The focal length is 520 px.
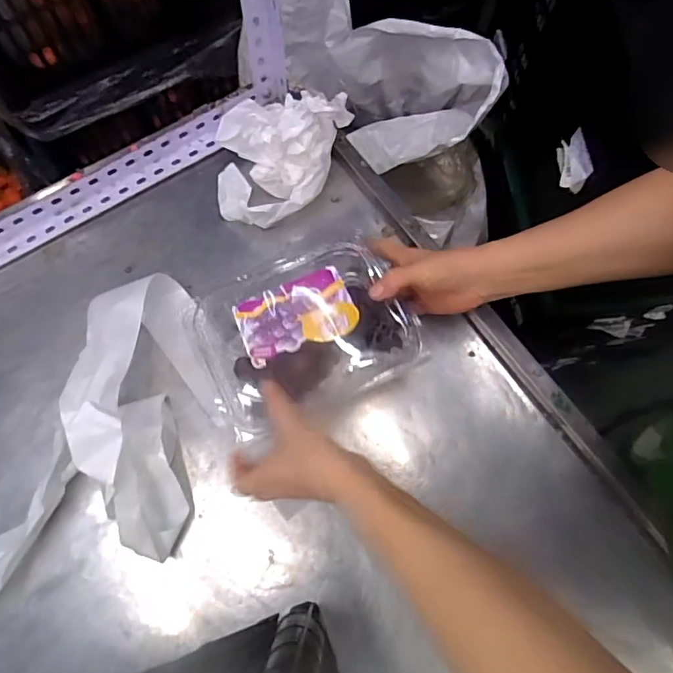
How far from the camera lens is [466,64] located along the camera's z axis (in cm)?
72.8

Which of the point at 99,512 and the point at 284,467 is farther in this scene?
the point at 99,512

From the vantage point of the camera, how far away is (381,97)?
885 mm

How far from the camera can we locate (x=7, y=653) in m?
0.46

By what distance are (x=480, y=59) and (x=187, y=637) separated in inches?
30.44

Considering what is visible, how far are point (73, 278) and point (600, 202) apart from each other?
1.788 ft

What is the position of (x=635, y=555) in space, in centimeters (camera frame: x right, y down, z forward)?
(28.0, 20.6, 50.4)

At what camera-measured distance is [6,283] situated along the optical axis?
576 millimetres

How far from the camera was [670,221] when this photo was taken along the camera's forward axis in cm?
41.5

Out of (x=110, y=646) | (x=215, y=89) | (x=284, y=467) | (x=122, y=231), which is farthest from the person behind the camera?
(x=215, y=89)

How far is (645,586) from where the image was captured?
51.2 centimetres

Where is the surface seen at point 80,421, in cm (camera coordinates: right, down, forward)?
(-22.3, 7.4, 43.7)

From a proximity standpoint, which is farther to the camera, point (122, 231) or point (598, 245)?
point (122, 231)

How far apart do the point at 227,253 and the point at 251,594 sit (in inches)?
14.61

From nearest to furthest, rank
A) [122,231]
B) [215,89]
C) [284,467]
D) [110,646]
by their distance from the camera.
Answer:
[284,467]
[110,646]
[122,231]
[215,89]

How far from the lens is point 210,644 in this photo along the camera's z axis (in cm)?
46.6

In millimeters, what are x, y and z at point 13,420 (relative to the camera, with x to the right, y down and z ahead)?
(-350, 91, 539)

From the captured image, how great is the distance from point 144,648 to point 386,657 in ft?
0.73

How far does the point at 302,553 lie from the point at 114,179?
484mm

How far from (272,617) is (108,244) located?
1.474ft

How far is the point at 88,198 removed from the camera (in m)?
0.61

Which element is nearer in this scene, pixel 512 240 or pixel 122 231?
pixel 512 240

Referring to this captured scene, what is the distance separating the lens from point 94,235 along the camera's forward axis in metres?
0.61
